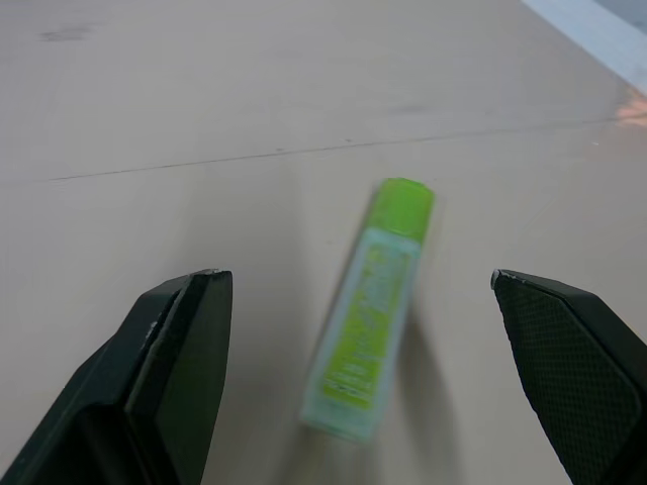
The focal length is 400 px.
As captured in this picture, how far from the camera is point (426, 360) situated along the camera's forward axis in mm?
135

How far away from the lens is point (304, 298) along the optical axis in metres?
0.150

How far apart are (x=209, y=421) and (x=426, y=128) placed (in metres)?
0.195

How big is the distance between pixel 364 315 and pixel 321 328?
0.018 meters

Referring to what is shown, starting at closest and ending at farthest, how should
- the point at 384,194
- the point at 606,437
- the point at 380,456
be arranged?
the point at 606,437 < the point at 380,456 < the point at 384,194

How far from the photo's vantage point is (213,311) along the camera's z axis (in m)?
0.082

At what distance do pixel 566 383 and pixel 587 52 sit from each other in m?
0.347

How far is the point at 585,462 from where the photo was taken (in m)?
0.067

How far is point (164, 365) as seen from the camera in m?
0.061

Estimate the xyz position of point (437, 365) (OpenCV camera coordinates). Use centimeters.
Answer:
(4.0, 4.1, 13.4)

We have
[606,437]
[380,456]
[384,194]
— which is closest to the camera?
[606,437]

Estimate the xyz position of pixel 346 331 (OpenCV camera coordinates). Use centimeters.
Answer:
(0.9, 3.0, 13.4)

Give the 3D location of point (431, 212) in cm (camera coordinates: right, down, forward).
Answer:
(4.9, -1.3, 17.4)

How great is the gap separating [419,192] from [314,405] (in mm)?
97

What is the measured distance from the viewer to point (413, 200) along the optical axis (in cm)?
16.8

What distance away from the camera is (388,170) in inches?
7.79

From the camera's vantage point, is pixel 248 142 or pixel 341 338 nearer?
pixel 341 338

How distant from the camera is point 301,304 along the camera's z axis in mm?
148

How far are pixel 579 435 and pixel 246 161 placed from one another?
0.168 metres

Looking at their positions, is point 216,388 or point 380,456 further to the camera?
point 380,456

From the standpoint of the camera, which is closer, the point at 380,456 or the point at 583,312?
the point at 583,312

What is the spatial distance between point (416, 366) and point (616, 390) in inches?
3.01

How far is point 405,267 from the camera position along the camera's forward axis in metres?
0.145
